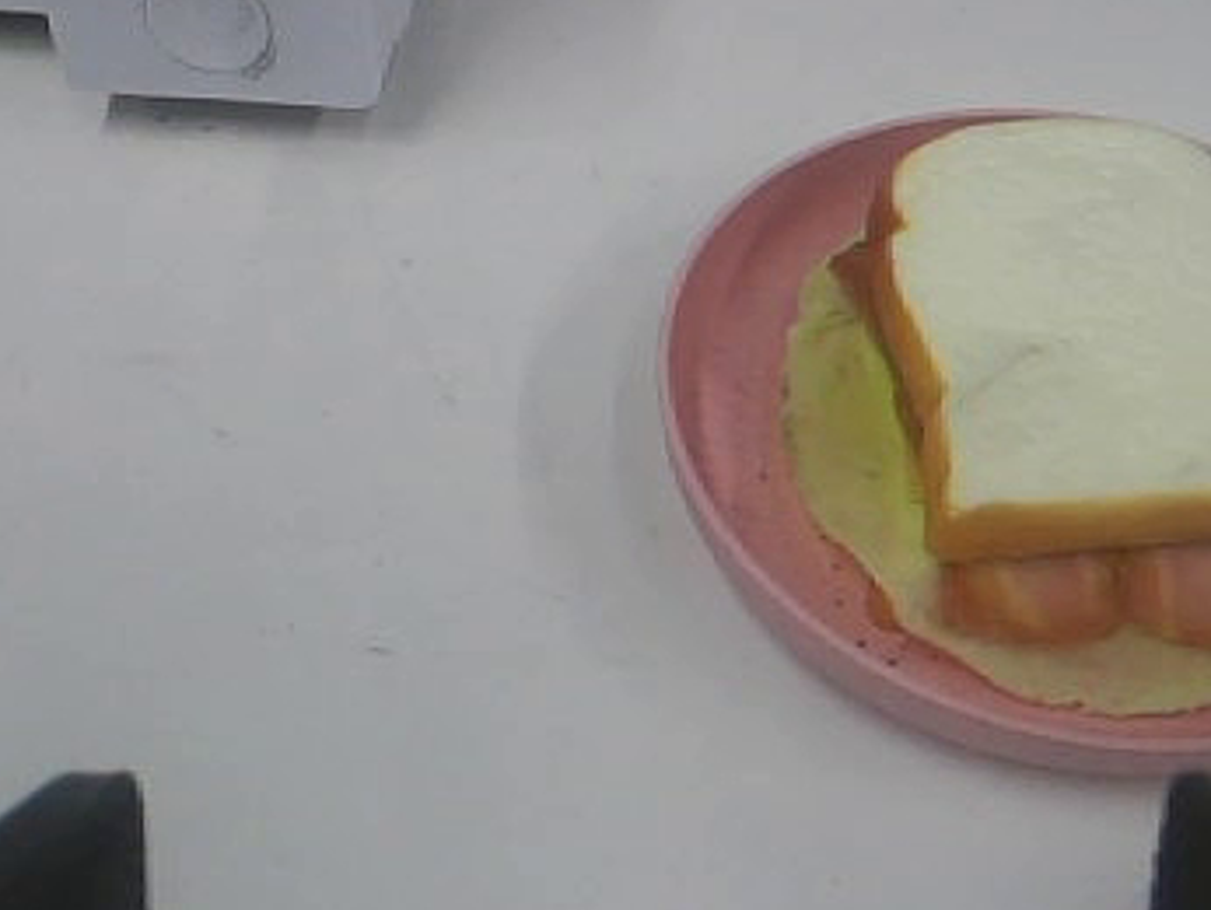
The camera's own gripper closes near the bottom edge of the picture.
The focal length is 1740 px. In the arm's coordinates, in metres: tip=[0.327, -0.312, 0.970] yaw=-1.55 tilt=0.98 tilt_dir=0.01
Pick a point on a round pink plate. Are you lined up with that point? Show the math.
Round pink plate: at (729, 421)
Going straight down, the gripper lands: below the image
Gap right in the image ≈ 0.030 m
Gap up in the image ≈ 0.225 m
Image right, in the arm's axes = (cos(yaw), sin(yaw)) = (cos(-1.55), sin(-1.55)) = (0.021, -1.000)
Image up, in the arm's axes = (-sin(yaw), cos(yaw)) = (1.000, 0.021)
Move = gap right × image right + gap up × image up = 0.030 × (0.021, -1.000) + 0.225 × (1.000, 0.021) = (0.226, -0.025) m
New position = tip + move = (0.327, -0.312) + (0.226, -0.025) = (0.553, -0.337) m
Distance to move = √(0.226² + (-0.025)²) = 0.227 m
Lined up (within 0.02 m)? 0.227 ≥ 0.02, so no
